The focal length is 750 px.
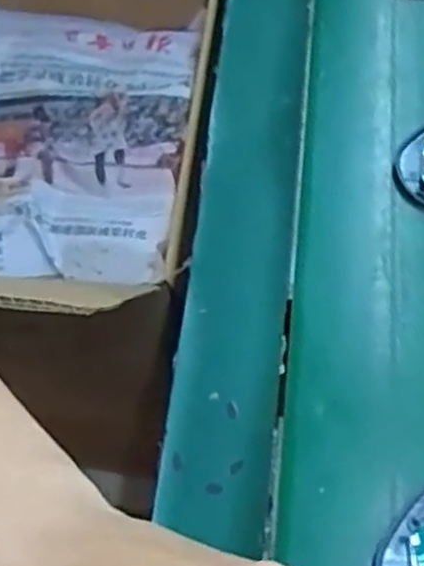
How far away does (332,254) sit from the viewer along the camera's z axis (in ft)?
1.309

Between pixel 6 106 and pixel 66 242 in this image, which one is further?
pixel 6 106

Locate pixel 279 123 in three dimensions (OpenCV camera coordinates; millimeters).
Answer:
(40, -94, 442)

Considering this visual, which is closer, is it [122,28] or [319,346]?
[319,346]

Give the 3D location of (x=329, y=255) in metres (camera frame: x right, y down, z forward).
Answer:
(0.063, -0.015, 0.399)

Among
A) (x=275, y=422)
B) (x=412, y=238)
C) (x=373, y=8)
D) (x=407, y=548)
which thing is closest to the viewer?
(x=407, y=548)

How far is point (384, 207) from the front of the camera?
0.410 metres

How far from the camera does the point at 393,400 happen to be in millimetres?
356

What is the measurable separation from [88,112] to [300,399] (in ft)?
1.544

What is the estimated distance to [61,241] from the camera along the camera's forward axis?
0.660m

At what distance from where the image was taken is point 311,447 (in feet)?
1.150

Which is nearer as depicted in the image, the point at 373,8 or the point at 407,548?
the point at 407,548

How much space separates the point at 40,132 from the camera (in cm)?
74.9

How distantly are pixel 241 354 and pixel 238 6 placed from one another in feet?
0.816

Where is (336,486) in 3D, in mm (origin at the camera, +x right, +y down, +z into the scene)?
(56, 92, 337)

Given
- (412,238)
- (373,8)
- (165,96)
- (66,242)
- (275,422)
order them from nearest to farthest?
1. (275,422)
2. (412,238)
3. (373,8)
4. (66,242)
5. (165,96)

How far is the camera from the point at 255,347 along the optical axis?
37.5 centimetres

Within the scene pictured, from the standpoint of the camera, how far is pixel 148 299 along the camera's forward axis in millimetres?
545

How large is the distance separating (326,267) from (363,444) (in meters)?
0.097

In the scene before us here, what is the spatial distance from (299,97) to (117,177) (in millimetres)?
266

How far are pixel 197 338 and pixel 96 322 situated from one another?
0.189 meters

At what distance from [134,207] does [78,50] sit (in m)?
0.227

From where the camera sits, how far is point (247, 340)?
1.237ft
